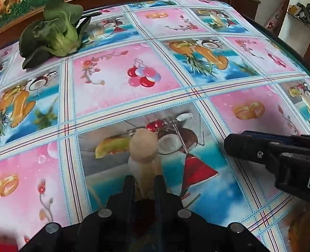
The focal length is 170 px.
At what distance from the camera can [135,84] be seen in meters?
0.197

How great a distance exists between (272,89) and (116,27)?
0.992 feet

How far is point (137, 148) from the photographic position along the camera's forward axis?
0.446ft

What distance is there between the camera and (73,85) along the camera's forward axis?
19.7 cm

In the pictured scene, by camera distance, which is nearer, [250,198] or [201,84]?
[250,198]

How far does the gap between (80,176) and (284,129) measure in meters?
0.229

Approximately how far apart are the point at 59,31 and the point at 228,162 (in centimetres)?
27.8

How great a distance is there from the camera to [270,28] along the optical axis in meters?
0.951

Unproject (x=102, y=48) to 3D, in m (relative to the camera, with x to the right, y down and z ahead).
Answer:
(-0.084, -0.128, 0.251)

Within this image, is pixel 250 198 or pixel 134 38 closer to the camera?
pixel 250 198

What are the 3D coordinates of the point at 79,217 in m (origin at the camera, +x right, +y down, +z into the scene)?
(-0.058, 0.071, 0.111)

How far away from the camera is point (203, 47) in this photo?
0.260 metres

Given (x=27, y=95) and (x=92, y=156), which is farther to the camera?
(x=27, y=95)

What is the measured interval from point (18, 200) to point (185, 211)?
0.149 meters

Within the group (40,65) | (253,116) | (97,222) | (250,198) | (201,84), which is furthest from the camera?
(40,65)

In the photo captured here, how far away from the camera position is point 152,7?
13.93 inches

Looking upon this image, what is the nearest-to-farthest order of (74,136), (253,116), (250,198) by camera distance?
1. (250,198)
2. (74,136)
3. (253,116)

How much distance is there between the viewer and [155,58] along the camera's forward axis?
229 millimetres

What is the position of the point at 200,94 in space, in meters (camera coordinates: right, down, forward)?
(0.052, -0.036, 0.188)

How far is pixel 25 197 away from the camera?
11.3 cm

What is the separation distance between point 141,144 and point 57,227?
0.301ft

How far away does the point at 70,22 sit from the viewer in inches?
8.49

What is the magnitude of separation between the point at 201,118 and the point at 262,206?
10.4 cm
